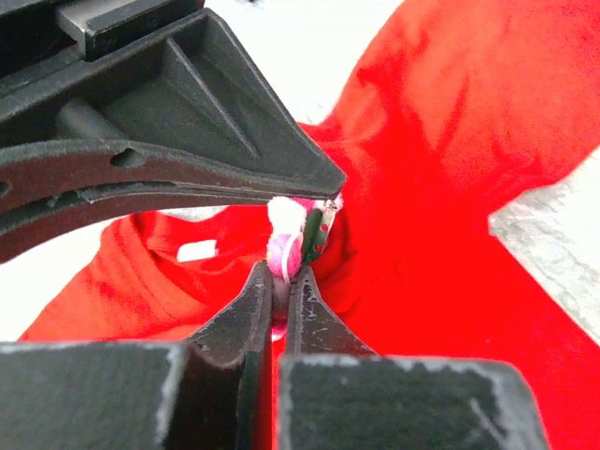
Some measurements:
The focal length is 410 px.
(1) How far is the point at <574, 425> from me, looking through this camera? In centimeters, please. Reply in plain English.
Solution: The depth of the point at <574, 425> is 17.3 cm.
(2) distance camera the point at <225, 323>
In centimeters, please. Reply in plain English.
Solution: Measured from the camera, the point at <225, 323> is 8.9 cm away.
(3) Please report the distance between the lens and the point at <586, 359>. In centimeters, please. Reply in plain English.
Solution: The range from the camera to the point at <586, 359> is 17.8 cm.
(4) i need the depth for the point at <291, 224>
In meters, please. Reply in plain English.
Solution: The distance from the camera to the point at <291, 224> is 0.135 m.
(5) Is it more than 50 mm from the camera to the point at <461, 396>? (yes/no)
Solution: no
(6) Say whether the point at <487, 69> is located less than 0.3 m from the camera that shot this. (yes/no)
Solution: yes
